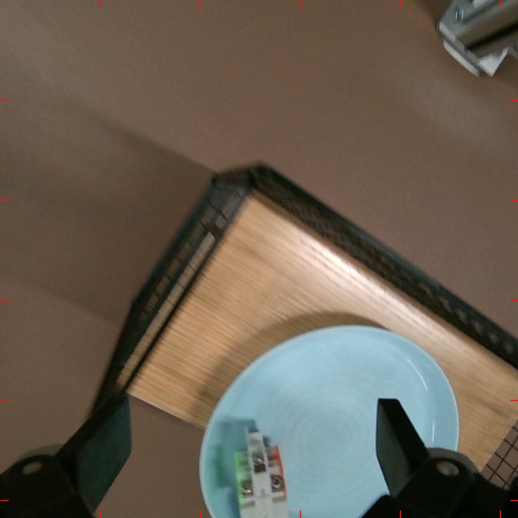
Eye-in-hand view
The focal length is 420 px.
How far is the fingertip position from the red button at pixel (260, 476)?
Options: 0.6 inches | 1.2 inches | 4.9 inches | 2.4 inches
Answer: 4.9 inches
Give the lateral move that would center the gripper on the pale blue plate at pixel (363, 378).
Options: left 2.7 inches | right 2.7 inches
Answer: right 2.7 inches
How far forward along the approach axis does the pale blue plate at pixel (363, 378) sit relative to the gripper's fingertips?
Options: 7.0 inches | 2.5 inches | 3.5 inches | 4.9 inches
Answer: 4.9 inches
